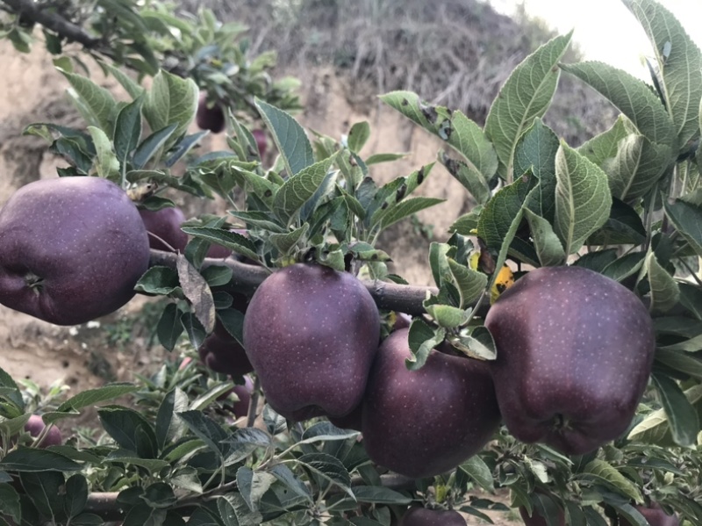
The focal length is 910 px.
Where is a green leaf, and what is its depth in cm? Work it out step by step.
Position in the image: (524, 101)
Edges: (497, 171), (571, 31)
Size in pixels = √((571 - 497)² + (171 - 31)²) = 158 px
Physical size ≈ 8.0 cm
Depth = focal length · physical size / size in pixels = 910 · 8.0 / 158 = 46.1 cm
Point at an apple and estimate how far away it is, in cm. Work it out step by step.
Position in the image: (569, 357)
Edges: (568, 268), (571, 452)
Size in pixels = √((571 - 568)² + (452 - 268)²) = 184 px
Physical size ≈ 8.1 cm
Depth = focal length · physical size / size in pixels = 910 · 8.1 / 184 = 40.1 cm
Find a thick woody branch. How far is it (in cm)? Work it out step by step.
Position in the image: (259, 274)
Edges: (151, 258), (435, 292)
Size in pixels = √((435 - 151)² + (292 - 258)²) = 286 px
Physical size ≈ 15.6 cm
Depth = focal length · physical size / size in pixels = 910 · 15.6 / 286 = 49.6 cm
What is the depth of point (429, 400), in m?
0.429
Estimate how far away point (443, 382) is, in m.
0.431
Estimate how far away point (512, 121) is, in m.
0.464
